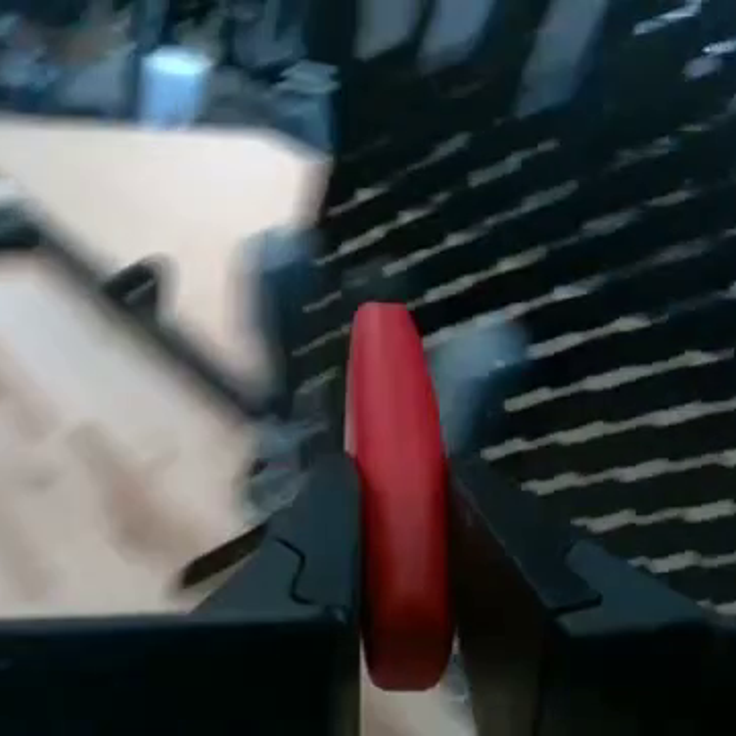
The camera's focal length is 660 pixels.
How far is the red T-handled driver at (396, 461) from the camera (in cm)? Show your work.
Physical size ≈ 6.5 cm
Opposite edges: (383, 304), (416, 689)
Size in pixels = √((416 - 383)² + (689 - 304)²) = 386 px
Distance = focal length × physical size / size in pixels = 660 × 6.5 / 386 = 11.1 cm
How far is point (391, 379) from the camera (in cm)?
10.9
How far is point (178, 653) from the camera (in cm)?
3.4
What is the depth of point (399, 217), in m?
0.289
